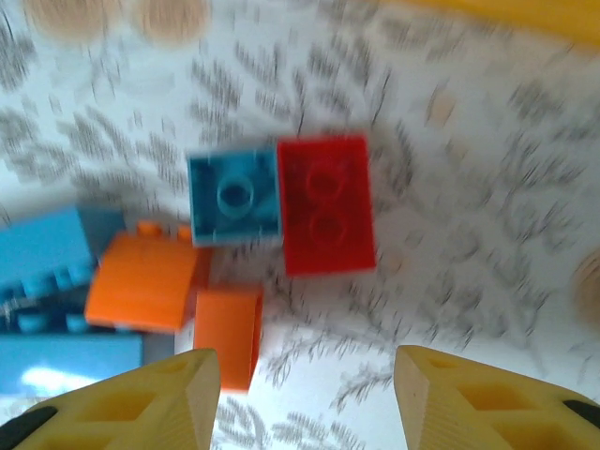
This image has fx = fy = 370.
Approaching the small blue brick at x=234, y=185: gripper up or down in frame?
up

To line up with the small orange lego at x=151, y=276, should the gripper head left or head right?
left

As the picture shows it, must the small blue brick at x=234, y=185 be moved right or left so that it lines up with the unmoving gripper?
right

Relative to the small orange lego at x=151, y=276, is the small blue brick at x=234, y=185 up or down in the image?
up

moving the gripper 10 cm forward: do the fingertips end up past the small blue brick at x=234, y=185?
Yes

